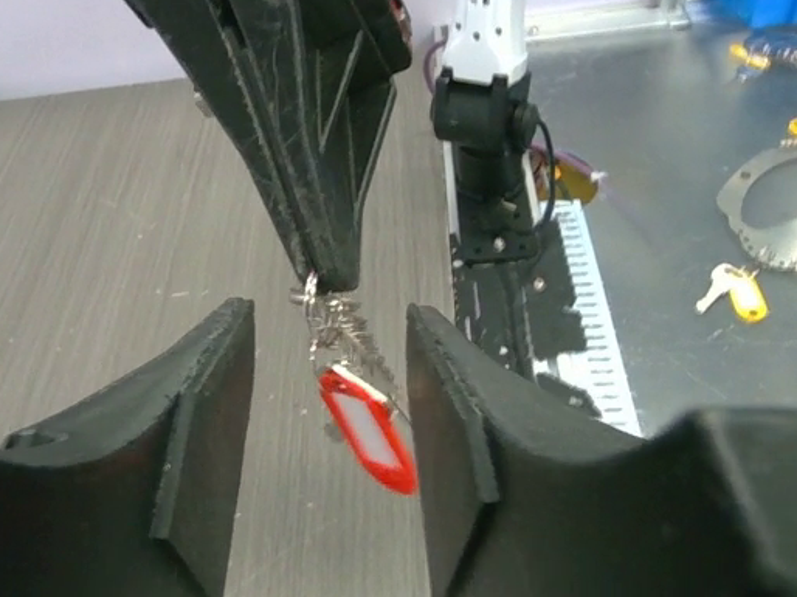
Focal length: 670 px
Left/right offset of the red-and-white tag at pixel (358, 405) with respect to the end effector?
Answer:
0.8 centimeters right
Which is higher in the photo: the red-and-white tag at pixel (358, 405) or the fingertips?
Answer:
the fingertips
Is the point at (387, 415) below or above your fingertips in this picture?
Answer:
below
